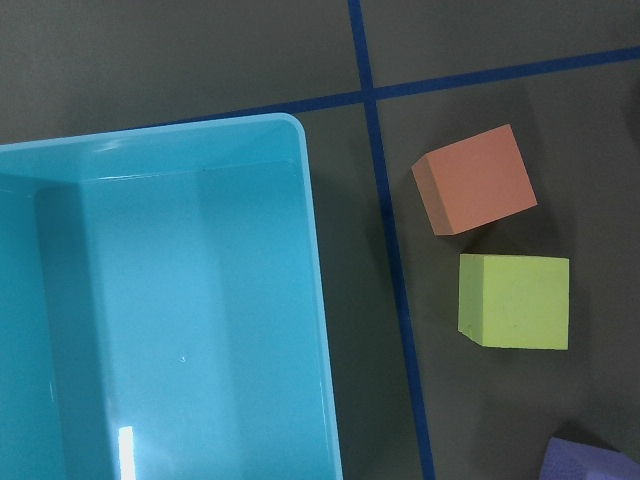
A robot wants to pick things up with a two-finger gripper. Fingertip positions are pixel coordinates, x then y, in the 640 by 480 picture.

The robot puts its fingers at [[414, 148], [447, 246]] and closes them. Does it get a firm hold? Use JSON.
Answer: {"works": true}

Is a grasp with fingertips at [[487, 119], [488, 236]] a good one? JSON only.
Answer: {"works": true}

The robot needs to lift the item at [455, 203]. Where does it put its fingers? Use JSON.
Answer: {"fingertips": [[425, 145], [512, 222]]}

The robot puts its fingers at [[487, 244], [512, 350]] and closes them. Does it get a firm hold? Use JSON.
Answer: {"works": true}

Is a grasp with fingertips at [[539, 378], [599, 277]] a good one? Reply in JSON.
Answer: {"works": false, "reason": "slips"}

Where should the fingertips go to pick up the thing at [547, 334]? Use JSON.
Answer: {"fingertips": [[511, 244], [512, 349]]}

